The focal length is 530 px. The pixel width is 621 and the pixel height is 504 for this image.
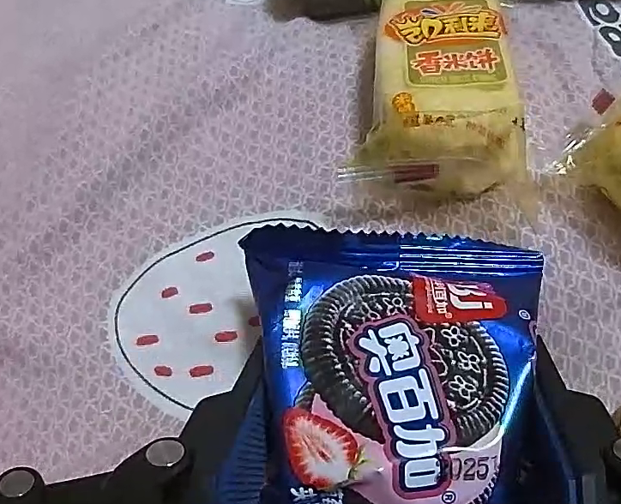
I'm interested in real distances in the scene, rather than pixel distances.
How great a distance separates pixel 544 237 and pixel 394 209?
0.131 feet

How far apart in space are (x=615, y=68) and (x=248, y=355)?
15.1cm

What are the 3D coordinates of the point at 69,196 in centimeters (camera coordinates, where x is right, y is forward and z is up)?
(-7.8, 15.7, 1.6)

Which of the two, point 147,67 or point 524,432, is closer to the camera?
point 524,432

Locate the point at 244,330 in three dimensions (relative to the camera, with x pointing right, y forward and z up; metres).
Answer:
(-0.016, 0.128, -0.019)

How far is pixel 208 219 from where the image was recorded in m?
0.146

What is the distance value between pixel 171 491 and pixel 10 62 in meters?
0.205

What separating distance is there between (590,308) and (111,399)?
0.121 m

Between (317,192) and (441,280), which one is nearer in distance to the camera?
(441,280)

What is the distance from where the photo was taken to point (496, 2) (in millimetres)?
145

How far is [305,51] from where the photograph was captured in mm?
176

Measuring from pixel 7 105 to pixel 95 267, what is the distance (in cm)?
9.7

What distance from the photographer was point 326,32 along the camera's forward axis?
7.11 inches

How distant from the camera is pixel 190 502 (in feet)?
0.240

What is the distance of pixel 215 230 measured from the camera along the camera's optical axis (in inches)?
5.64

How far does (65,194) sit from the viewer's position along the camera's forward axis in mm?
158

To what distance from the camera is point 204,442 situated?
0.280 feet

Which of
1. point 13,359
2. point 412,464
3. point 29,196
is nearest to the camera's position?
point 412,464

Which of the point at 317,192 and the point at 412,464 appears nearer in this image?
the point at 412,464

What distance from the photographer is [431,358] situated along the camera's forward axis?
0.097 metres

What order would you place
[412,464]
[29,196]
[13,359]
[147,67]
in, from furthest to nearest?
1. [147,67]
2. [29,196]
3. [13,359]
4. [412,464]

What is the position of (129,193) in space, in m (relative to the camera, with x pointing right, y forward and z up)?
(-0.056, 0.154, 0.017)

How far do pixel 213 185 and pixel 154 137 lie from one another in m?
0.031
